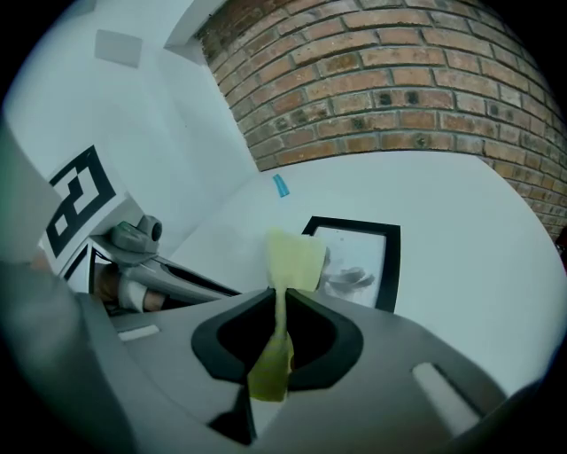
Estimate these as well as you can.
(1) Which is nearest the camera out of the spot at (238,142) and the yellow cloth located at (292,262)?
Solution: the yellow cloth located at (292,262)
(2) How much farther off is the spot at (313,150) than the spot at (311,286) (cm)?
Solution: 28.6 cm
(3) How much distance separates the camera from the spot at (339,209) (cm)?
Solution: 19.4 cm
